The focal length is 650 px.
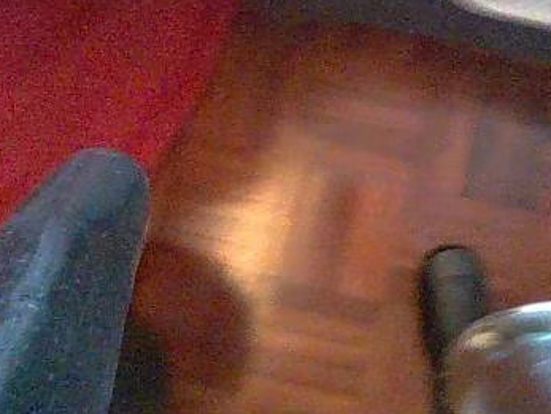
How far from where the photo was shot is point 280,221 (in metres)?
0.685

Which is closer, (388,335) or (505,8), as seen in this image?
(505,8)

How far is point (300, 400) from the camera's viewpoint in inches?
26.81

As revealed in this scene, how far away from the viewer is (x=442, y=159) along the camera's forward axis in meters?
0.667

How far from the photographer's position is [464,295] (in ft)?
2.066

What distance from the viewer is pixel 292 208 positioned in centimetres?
68.5

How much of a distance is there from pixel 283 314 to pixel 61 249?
0.624m

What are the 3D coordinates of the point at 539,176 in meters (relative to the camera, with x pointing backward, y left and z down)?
(-0.655, -0.273, -0.031)

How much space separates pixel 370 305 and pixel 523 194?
0.643ft

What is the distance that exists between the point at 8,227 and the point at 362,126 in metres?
0.623

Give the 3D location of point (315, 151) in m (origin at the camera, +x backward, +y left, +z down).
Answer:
(-0.685, -0.041, -0.060)

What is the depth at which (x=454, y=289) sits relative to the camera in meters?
0.634

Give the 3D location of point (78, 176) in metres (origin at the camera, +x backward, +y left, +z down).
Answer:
(-0.086, 0.026, -0.004)

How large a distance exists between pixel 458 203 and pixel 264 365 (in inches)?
10.33

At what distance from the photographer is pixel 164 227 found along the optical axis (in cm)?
70.5

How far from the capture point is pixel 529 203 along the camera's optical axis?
0.655 m

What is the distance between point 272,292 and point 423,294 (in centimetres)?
15.6

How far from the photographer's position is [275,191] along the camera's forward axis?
2.261 feet

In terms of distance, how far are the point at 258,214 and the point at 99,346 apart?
2.007 feet

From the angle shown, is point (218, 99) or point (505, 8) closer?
point (505, 8)

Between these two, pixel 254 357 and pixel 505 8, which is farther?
pixel 254 357
